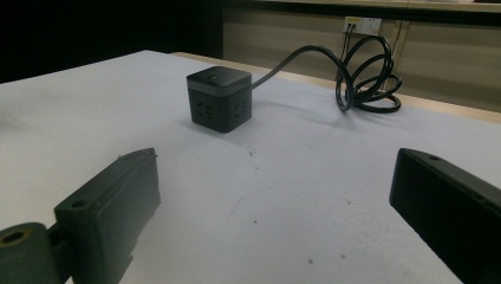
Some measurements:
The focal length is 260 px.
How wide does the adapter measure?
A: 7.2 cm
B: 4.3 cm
A
